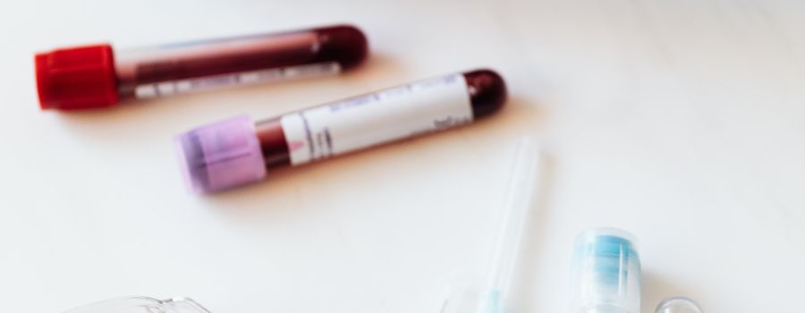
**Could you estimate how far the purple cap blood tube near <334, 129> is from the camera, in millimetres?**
339 millimetres.

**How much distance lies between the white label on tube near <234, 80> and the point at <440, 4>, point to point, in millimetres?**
58 millimetres.

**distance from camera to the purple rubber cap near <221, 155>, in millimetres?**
333 millimetres.

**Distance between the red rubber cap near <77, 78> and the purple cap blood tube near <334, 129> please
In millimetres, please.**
64 millimetres.

